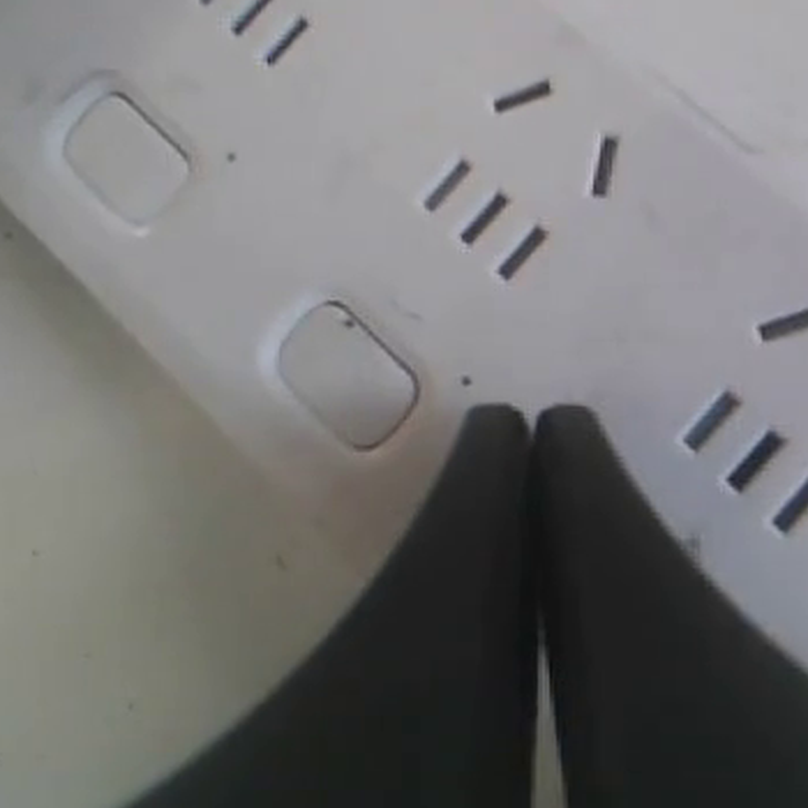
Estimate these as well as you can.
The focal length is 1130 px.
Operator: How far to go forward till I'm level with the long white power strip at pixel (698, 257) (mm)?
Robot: Something like 20 millimeters.
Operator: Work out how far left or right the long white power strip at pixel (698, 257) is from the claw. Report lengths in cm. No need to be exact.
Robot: Just about 2 centimeters to the right.
